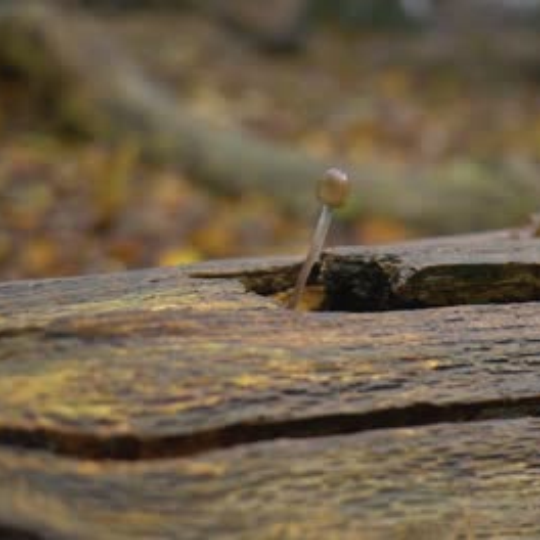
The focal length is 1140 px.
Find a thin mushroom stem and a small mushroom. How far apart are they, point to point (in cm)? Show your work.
Thin mushroom stem: pixel (311, 254), depth ≈ 30.5 cm
Small mushroom: pixel (324, 221), depth ≈ 31.1 cm
Gap across the image ≈ 1.0 cm
Depth gap = 31.1 - 30.5 = 0.6 cm
Straight-line distance = √(gap across the image² + depth gap²) = √(1.0² + 0.6²) = 1.2 cm
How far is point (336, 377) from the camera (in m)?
0.270
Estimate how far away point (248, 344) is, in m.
0.274
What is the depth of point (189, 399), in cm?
25.7
